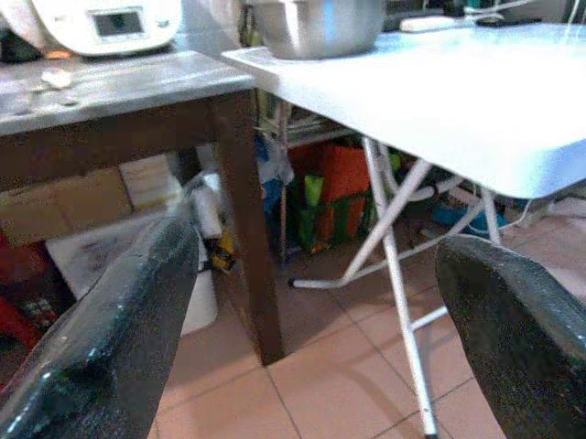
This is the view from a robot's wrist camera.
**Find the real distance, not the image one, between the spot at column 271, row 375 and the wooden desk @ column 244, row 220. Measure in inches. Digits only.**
18.1

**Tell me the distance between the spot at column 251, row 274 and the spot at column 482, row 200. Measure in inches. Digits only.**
26.0

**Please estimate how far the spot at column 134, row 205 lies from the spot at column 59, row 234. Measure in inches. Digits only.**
8.0

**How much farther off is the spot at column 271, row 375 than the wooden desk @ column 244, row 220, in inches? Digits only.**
9.2

